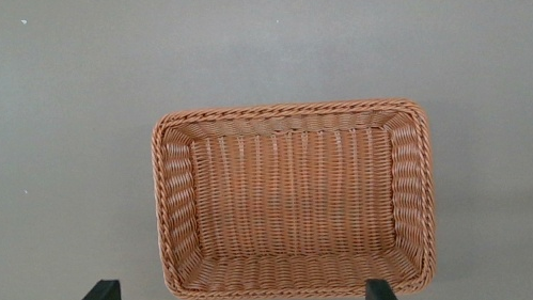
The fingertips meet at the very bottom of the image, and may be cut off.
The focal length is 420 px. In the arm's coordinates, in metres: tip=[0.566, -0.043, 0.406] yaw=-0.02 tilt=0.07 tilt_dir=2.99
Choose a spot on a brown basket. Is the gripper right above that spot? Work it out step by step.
Brown basket: pixel (299, 200)
Going straight down, the gripper lands at: (283, 153)
Error right in the image ≈ 0.021 m
Error up in the image ≈ -0.066 m
Image right, in the arm's axes = (cos(yaw), sin(yaw)) = (cos(-0.02), sin(-0.02)) = (1.000, -0.020)
Image up, in the arm's axes = (-sin(yaw), cos(yaw)) = (0.020, 1.000)
Move = error right × image right + error up × image up = 0.021 × (1.000, -0.020) + (-0.066) × (0.020, 1.000) = (0.020, -0.066) m
New position = tip + move = (0.566, -0.043) + (0.020, -0.066) = (0.586, -0.109) m
Length of the move = √(0.020² + (-0.066)²) = 0.069 m
Lined up (within 0.02 m)? 0.069 ≥ 0.02, so no
